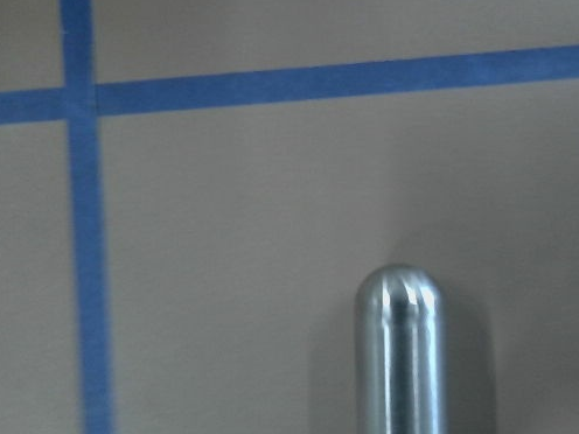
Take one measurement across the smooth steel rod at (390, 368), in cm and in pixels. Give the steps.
True size ≈ 2.3 cm
Edge pixels: (357, 370), (443, 367)
Apparent size = sqrt((443 - 357)^2 + (370 - 367)^2) = 86 px
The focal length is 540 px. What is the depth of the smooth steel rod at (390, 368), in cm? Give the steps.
Depth = focal length * true size / apparent size = 540 * 2.3 / 86 = 14.4 cm
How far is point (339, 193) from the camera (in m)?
0.16
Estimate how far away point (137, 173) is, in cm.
16.4
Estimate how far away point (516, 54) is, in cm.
16.2
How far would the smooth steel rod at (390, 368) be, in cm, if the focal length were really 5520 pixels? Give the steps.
Depth = focal length * true size / apparent size = 5520 * 2.3 / 86 = 147.6 cm
